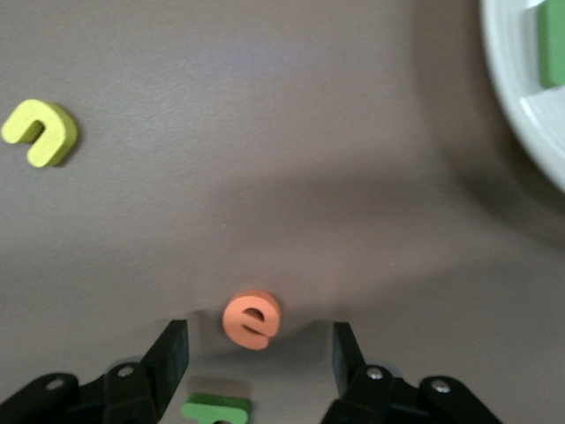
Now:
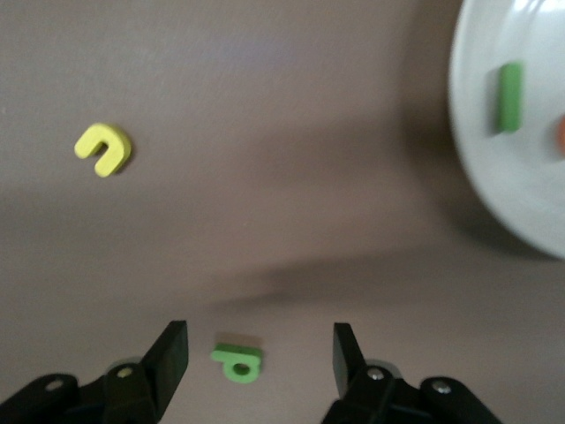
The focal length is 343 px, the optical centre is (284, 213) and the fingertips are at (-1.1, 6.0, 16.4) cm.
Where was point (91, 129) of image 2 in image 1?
[23, 106]
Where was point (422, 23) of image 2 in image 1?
out of view
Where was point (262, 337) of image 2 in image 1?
[251, 383]
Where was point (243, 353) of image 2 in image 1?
[225, 405]
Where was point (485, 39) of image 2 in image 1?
out of view
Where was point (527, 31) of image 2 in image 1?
out of view
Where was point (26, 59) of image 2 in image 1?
out of view
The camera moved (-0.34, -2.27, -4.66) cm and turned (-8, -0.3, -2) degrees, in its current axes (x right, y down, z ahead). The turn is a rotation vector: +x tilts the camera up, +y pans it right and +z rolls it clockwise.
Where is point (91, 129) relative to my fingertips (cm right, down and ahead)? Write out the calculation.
Same point in image 1: (23, 106)
Lens distortion: small
Corrected for the turn = (23, 106) rotated by (8, 0.3, 2) degrees = (16, 41)
Disparity in y = 41 - 129 = -88 px
Pixels from centre = 41 - 213 = -172 px
Depth = (focal length · move down - pixels from centre · move ahead) / disparity = (343 · (-2.27) - (-172) · (-4.66)) / (-88) = (-778.61 - 801.52) / (-88) = -1580.13 / (-88) = 18.0 cm
Right of the camera ≈ -10.3 cm
Down from the camera ≈ -4.5 cm
Offset = (right, down, depth) - fingertips = (-10.3, -4.5, 18.0) - (-1.1, 6.0, 16.4) = (-9.2, -10.5, 1.6) cm
Between the fingers? no
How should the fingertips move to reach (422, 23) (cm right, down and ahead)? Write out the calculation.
Same point in image 1: out of view, so can't triangulate
Estimated depth ≈ 16.2 cm
Right of the camera ≈ 6.6 cm
Down from the camera ≈ -9.1 cm
Offset = (right, down, depth) - fingertips = (6.6, -9.1, 16.2) - (-1.1, 6.0, 16.4) = (7.7, -15.1, -0.2) cm
Between the fingers? no
